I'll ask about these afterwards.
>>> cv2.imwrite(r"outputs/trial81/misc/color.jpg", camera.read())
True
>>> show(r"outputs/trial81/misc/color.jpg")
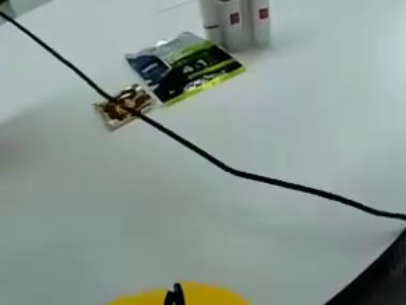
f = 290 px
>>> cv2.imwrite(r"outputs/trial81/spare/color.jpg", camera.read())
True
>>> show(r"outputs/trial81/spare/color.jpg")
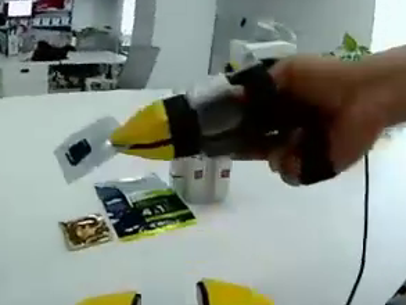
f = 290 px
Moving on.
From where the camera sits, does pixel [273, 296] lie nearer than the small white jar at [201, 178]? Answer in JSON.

{"value": true}

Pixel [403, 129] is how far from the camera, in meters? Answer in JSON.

{"value_m": 1.237}

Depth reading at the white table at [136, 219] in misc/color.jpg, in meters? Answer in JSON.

{"value_m": 0.234}

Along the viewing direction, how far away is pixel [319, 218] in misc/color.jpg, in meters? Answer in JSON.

{"value_m": 0.216}

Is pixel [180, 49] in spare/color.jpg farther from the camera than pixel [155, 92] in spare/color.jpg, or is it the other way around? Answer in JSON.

{"value": "pixel [180, 49] in spare/color.jpg"}

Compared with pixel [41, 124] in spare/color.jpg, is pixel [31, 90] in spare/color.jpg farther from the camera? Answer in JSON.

{"value": true}

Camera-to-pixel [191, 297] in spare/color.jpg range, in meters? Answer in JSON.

{"value_m": 0.284}

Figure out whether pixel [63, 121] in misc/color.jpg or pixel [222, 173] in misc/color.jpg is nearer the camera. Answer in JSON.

{"value": "pixel [222, 173] in misc/color.jpg"}

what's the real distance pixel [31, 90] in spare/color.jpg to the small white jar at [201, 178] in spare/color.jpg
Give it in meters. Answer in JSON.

{"value_m": 2.175}

